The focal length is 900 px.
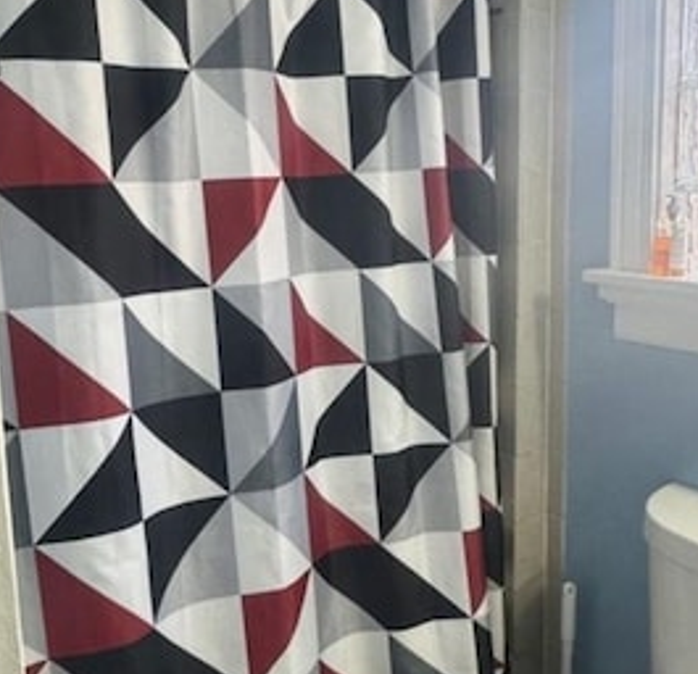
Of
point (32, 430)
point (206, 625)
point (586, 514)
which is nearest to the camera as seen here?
point (32, 430)

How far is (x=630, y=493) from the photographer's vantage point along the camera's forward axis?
6.01 ft

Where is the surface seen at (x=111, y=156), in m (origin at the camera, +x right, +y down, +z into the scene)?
(-0.35, -0.27, 1.30)

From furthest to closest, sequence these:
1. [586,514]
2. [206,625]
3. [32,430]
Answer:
1. [586,514]
2. [206,625]
3. [32,430]

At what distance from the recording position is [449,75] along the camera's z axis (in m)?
1.72

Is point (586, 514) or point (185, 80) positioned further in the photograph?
point (586, 514)

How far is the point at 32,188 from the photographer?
1250mm

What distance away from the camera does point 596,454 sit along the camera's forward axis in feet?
6.18

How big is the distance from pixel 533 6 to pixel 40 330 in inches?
44.5

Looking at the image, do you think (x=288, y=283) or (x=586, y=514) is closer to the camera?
(x=288, y=283)

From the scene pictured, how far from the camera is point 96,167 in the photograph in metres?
1.28

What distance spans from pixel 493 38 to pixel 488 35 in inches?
1.4

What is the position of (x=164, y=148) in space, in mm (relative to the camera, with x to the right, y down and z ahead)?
(-278, -287, 1352)

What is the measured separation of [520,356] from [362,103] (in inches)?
24.9

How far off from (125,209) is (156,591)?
60 cm

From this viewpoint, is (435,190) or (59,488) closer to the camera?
(59,488)

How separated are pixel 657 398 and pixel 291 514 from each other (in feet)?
2.44

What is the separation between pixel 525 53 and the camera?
5.78 ft

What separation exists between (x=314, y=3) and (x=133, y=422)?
0.76 metres

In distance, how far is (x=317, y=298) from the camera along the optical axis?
159cm

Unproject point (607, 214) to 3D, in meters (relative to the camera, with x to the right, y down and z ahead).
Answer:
(0.51, -0.25, 1.78)

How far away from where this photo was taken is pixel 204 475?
1467 mm

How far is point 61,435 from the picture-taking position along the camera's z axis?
1.30 meters
